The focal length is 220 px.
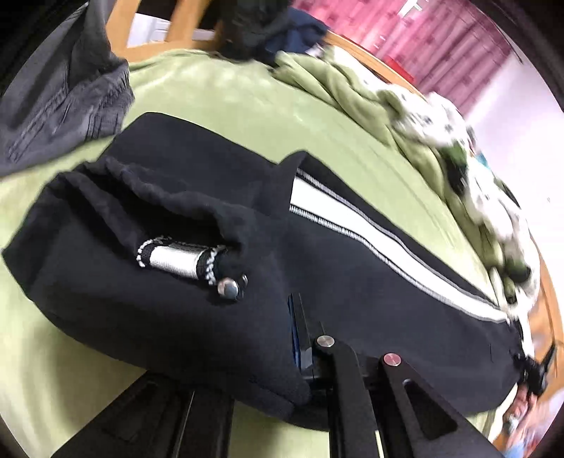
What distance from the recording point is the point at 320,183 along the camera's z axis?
0.696ft

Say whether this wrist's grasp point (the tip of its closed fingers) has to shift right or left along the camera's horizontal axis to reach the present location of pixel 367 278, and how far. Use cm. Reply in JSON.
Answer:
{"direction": "right", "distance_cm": 7.7}

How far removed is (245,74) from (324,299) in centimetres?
56.8

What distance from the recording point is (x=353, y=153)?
38.3 cm

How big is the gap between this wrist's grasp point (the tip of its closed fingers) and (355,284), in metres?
0.070

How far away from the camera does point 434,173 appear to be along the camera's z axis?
1.833 ft

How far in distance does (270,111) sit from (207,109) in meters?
0.125

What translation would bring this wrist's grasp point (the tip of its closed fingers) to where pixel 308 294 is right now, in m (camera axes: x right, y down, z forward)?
(0.020, -0.002, 0.007)

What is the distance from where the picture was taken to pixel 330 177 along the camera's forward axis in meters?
0.219

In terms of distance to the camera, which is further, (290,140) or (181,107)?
(290,140)

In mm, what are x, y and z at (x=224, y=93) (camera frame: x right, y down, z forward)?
(-96, -265, 307)

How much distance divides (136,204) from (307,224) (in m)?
0.126

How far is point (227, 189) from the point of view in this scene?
0.491 feet

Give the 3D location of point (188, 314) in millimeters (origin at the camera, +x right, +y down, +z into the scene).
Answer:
(-40, 31, 86)

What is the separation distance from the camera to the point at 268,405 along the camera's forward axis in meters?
0.066

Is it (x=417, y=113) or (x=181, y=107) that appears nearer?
(x=181, y=107)

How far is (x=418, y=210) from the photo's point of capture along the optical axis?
0.397m

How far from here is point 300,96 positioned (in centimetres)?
48.0

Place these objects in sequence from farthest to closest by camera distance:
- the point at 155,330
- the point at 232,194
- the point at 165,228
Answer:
the point at 232,194 → the point at 165,228 → the point at 155,330

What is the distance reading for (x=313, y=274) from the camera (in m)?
0.148

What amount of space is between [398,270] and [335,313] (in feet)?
0.373

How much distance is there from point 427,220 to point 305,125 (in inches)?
13.12

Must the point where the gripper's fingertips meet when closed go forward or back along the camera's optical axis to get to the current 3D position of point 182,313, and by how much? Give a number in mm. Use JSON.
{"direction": "back", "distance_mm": 45}

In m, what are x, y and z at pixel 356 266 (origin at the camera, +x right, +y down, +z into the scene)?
(0.065, 0.019, 0.174)

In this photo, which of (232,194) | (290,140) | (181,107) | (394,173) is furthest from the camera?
(394,173)

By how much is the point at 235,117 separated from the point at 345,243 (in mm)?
238

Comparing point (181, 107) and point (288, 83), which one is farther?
point (288, 83)
